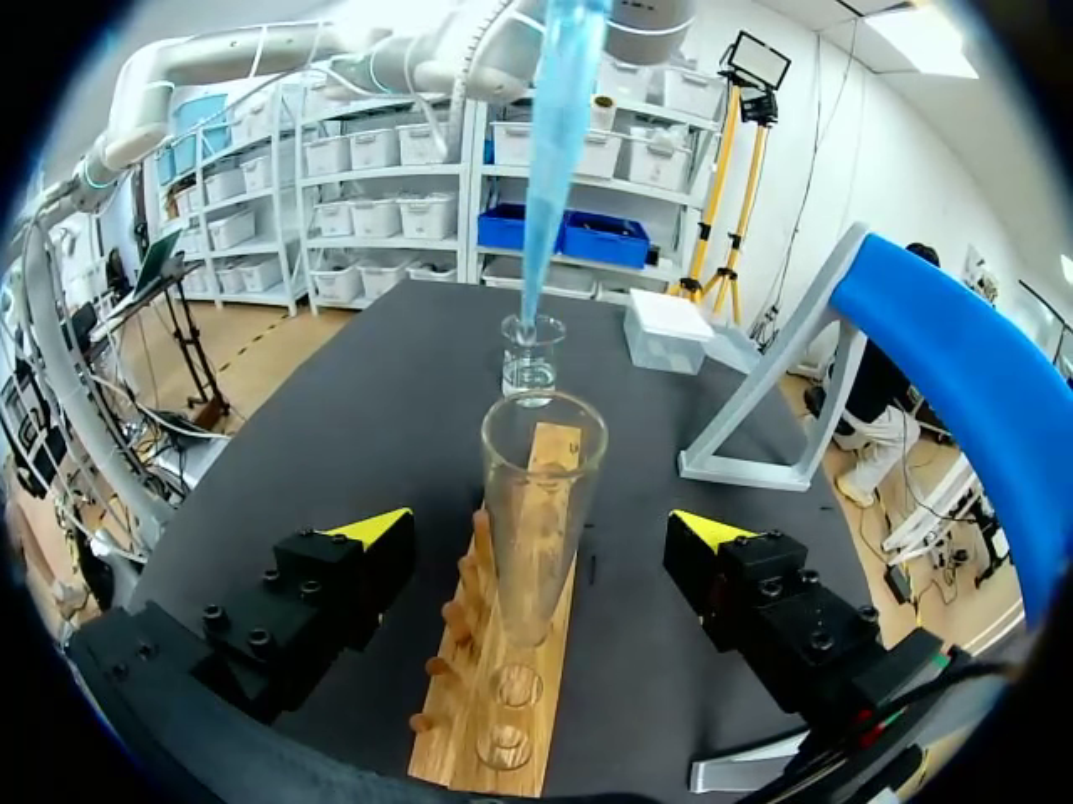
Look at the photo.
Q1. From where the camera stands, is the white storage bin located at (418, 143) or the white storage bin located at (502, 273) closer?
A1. The white storage bin located at (418, 143)

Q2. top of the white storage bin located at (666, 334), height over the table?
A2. Approximately 6.5 cm

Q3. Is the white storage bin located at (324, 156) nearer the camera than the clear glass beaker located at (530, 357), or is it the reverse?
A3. The clear glass beaker

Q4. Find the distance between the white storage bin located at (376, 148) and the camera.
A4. Approximately 143.4 cm

